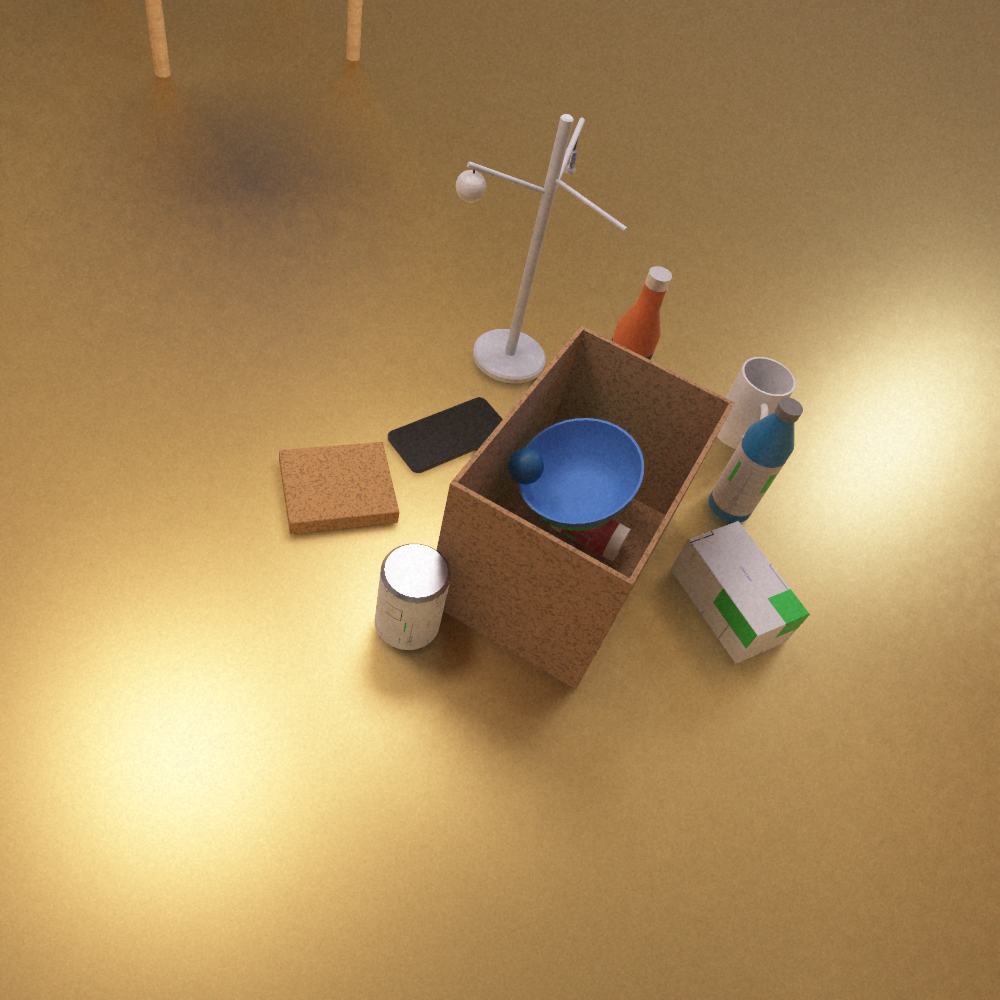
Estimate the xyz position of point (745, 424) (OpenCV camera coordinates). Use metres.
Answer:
(0.346, -0.106, 1.222)

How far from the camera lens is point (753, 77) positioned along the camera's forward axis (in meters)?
2.044

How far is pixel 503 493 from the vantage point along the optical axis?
1.082m

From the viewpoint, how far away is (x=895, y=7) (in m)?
2.496

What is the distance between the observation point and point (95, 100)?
1522mm

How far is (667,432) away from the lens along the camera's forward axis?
1.060m

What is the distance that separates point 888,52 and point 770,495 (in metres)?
1.707

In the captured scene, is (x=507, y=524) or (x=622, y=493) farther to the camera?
(x=622, y=493)

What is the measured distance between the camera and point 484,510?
845 mm

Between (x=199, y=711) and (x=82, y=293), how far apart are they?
2.205 ft

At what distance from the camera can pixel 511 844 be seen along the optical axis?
0.860m

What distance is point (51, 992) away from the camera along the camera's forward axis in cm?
72.1

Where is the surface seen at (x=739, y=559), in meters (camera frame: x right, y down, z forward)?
(0.288, 0.072, 1.046)

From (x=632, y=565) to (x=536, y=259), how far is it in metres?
0.421

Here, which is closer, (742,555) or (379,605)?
(379,605)

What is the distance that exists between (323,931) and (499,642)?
0.347m

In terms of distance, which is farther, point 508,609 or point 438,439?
point 438,439

